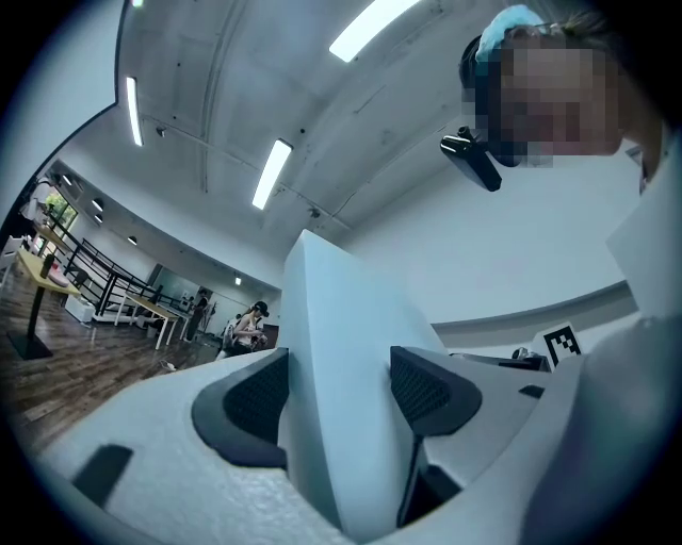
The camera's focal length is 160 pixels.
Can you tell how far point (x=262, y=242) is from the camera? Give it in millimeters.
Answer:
~3322 millimeters.
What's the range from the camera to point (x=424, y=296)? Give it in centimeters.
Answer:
~112.9 centimeters.
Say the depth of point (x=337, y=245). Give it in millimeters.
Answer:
~2837 millimeters.
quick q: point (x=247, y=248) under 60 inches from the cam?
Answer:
No.
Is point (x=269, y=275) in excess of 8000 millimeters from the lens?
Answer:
No.
